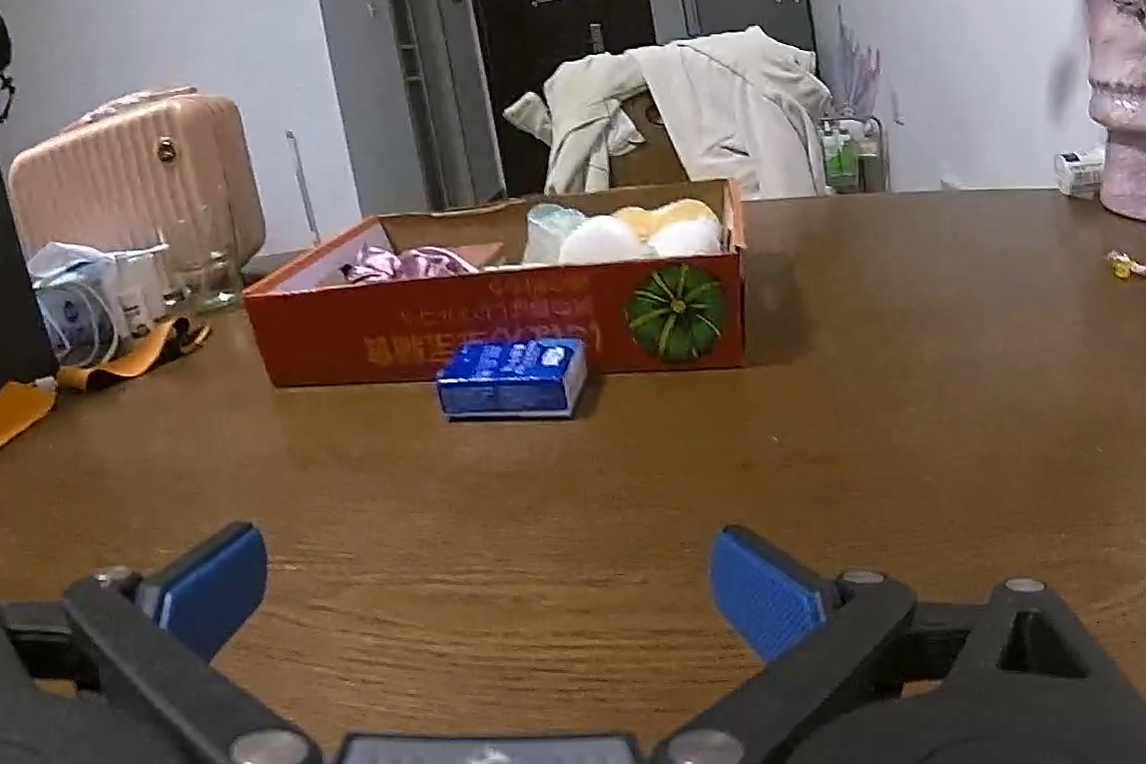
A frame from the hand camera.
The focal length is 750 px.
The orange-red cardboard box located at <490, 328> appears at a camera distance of 17.6 inches.
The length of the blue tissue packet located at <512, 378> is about 3.3 inches.
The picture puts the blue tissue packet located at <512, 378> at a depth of 15.7 inches.
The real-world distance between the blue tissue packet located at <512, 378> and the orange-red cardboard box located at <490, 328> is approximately 2.3 inches.
